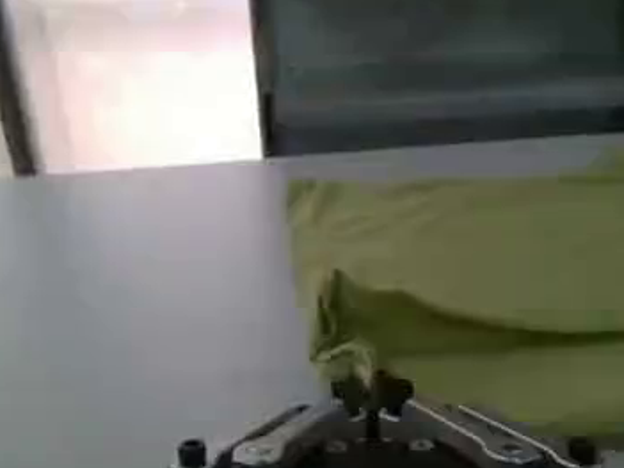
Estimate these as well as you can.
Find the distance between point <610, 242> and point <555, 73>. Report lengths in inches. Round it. 41
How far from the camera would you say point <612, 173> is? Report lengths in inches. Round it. 18
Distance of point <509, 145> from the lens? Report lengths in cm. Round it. 57
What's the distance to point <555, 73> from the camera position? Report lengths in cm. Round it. 126
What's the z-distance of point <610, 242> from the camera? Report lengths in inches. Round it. 14
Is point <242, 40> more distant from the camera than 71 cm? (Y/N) Y
